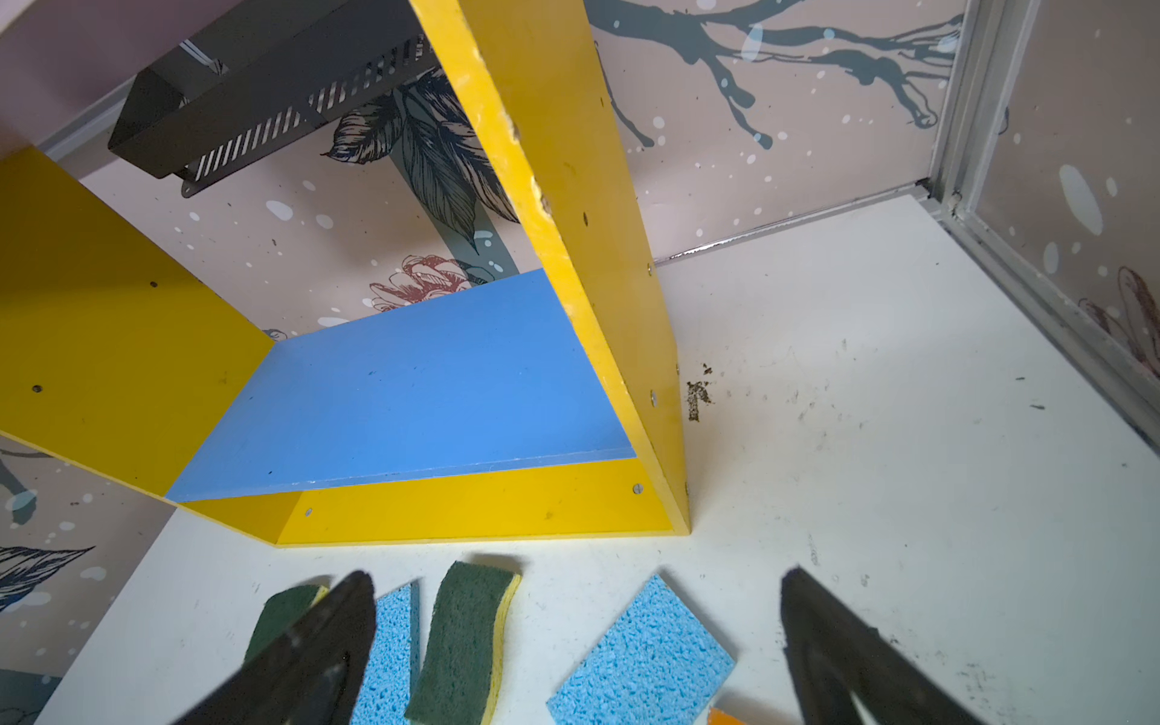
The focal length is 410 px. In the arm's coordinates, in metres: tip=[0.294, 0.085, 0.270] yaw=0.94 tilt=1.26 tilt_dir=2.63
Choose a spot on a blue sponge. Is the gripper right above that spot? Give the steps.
Blue sponge: at (658, 666)
Going straight down, the gripper lands at: (713, 719)
Offset right in the picture ≈ -0.031 m
Offset up in the picture ≈ 0.027 m
Picture right, in the arm's axes = (cos(yaw), sin(yaw)) = (cos(0.94), sin(0.94)) = (0.590, 0.808)
Picture up, in the arm's axes = (-sin(yaw), cos(yaw)) = (-0.808, 0.590)
Move = offset right × picture right + offset up × picture up = -0.031 × (0.590, 0.808) + 0.027 × (-0.808, 0.590) = (-0.040, -0.009) m
New position = tip + move = (0.294, 0.085) + (-0.040, -0.009) = (0.254, 0.076) m
Distance to move = √((-0.040)² + (-0.009)²) = 0.041 m
Lined up (within 0.02 m)? 0.041 ≥ 0.02, so no
